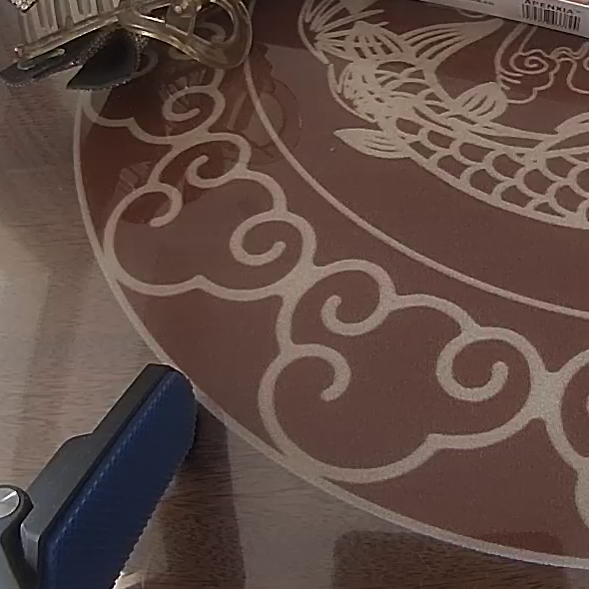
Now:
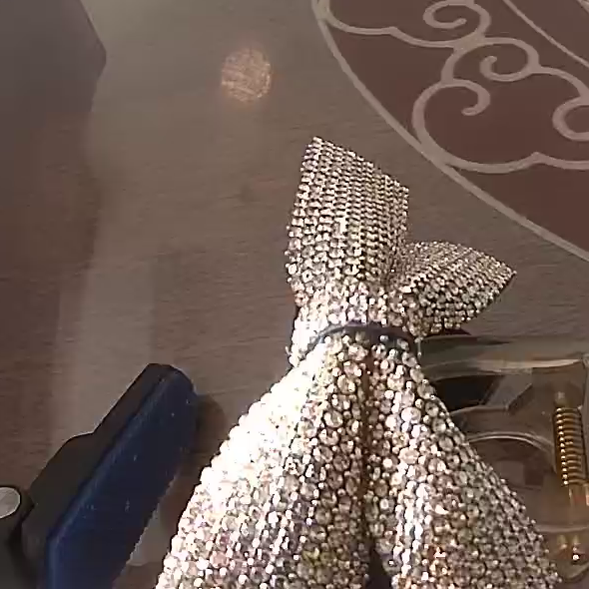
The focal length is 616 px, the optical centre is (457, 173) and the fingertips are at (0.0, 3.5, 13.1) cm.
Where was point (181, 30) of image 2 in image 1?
out of view
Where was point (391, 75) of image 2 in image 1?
[107, 176]
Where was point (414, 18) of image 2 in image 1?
[155, 108]
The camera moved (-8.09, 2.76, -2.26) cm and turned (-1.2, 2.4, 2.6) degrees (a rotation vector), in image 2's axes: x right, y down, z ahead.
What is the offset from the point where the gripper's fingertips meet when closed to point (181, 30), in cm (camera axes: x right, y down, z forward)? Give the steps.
In image 1: out of view, so can't triangulate
Estimated depth ≈ 17.9 cm
Right of the camera ≈ -8.8 cm
Down from the camera ≈ -4.6 cm
From the fingertips = (right, down, depth) - fingertips = (-8.8, -4.6, 17.9) - (0.0, 3.5, 13.1) = (-8.8, -8.1, 4.8) cm
Is that point where the fingertips would close? no
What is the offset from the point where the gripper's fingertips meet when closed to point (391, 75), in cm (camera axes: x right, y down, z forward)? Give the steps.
In image 1: (107, 176)
Lens distortion: too large to triangulate
Estimated depth ≈ 16.4 cm
Right of the camera = (x - centre x) × depth / focal length = (391 - 457) × 16.4 / 616 = -1.8 cm
Down from the camera = (y - centre y) × depth / focal length = (75 - 173) × 16.4 / 616 = -2.6 cm
From the fingertips = (right, down, depth) - fingertips = (-1.8, -2.6, 16.4) - (0.0, 3.5, 13.1) = (-1.8, -6.1, 3.3) cm
Is that point where the fingertips would close? no
